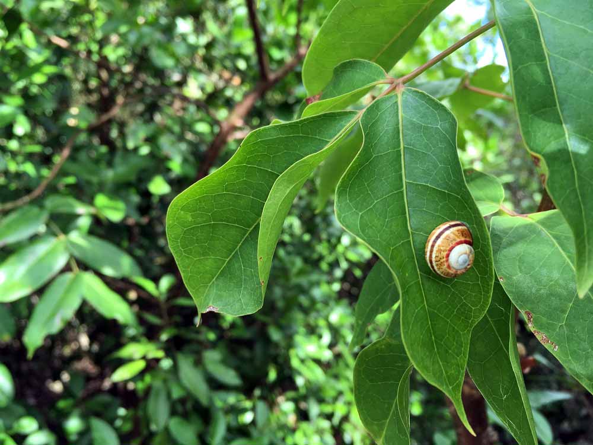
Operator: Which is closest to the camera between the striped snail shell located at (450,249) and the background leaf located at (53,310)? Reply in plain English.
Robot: Between the striped snail shell located at (450,249) and the background leaf located at (53,310), the one that comes first in depth is the striped snail shell.
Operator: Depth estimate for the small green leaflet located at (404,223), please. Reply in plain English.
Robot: The range from the camera to the small green leaflet located at (404,223) is 22 cm.
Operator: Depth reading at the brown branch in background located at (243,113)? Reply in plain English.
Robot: The z-distance from the camera to the brown branch in background located at (243,113) is 57 cm.
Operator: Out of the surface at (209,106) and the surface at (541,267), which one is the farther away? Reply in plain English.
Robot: Between the surface at (209,106) and the surface at (541,267), the one lying at greater depth is the surface at (209,106).
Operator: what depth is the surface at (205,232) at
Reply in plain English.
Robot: The surface at (205,232) appears at a camera distance of 24 cm.
